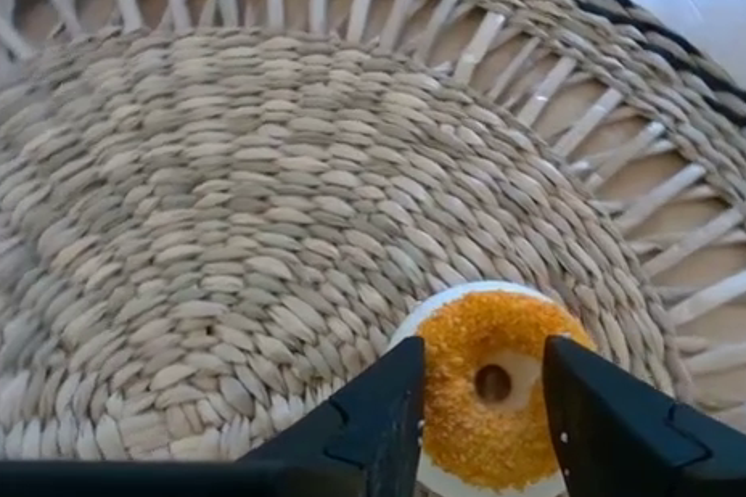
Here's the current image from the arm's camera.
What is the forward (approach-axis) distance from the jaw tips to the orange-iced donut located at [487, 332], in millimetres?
That'd be 12 millimetres.
